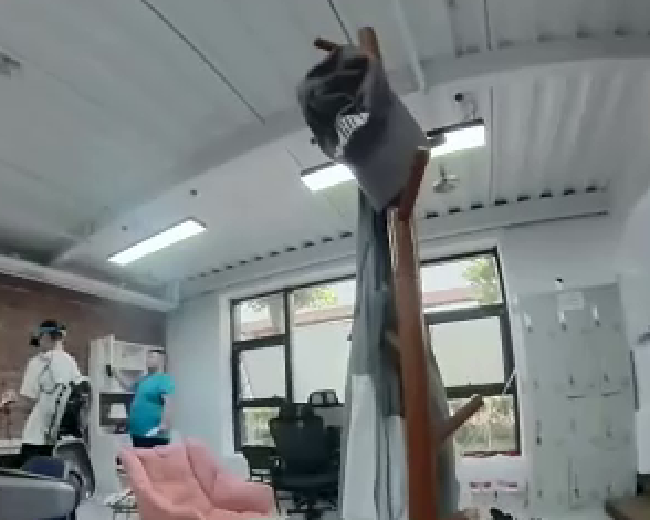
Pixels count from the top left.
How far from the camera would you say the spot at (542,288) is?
3.11 m

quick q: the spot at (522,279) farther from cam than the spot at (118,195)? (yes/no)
Yes

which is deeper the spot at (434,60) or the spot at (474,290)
The spot at (474,290)

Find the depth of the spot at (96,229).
2.95 m

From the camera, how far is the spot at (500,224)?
3.34 m

